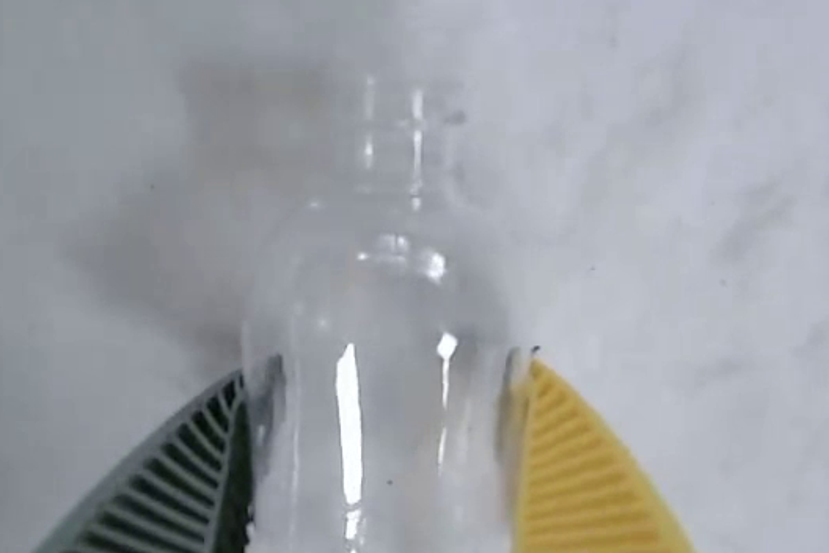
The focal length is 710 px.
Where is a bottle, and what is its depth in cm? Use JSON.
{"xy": [380, 305], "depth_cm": 12.2}
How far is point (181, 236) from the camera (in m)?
0.122
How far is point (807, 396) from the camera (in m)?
0.133
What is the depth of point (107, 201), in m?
0.120
